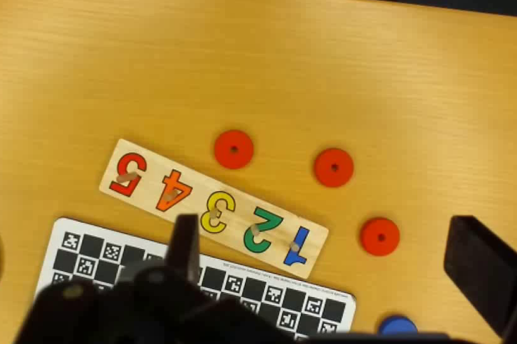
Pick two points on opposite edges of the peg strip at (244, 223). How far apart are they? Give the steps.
Actual size ~ 21.8 cm
Edges: (108, 163), (318, 256)
Apparent size = sqrt((318 - 108)**2 + (256 - 163)**2) = 230 px
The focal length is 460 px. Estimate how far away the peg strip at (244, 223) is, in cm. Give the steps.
Depth = focal length * actual size / apparent size = 460 * 21.8 / 230 = 43.6 cm
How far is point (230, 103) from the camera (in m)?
0.44
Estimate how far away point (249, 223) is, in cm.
43.9
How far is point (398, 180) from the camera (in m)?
0.45
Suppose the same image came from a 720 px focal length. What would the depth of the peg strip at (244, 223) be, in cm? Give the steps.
Depth = focal length * actual size / apparent size = 720 * 21.8 / 230 = 68.2 cm
